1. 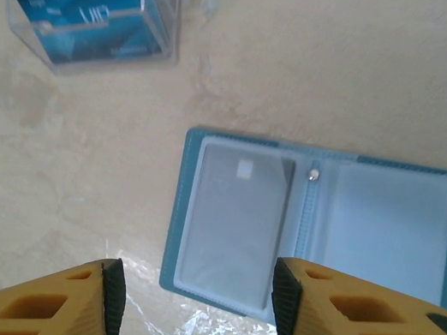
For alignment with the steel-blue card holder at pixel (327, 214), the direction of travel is right.
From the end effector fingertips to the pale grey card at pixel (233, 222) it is 10.8 cm.
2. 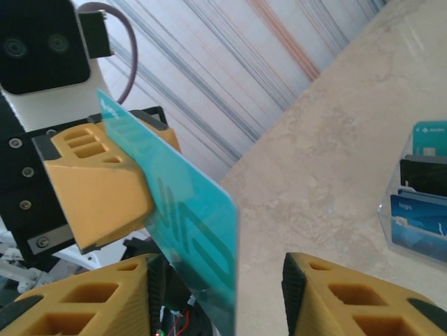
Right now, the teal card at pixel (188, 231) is 2.9 cm from the gripper tips.
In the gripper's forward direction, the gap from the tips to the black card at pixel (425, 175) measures 16.3 cm.
